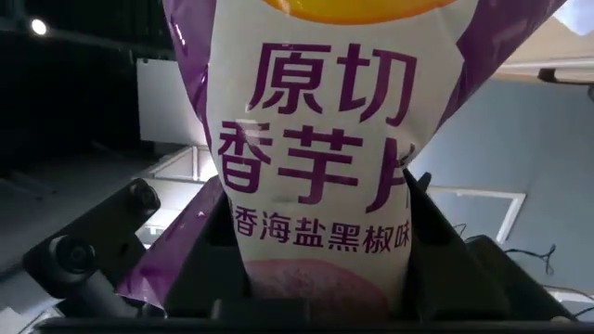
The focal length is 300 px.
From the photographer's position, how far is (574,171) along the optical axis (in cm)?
129.2

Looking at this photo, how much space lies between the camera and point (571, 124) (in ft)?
4.315

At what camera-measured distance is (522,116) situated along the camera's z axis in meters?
1.598

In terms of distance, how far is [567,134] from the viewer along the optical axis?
132.8 cm

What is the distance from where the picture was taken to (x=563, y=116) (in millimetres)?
1356

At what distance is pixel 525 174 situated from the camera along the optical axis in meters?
1.537
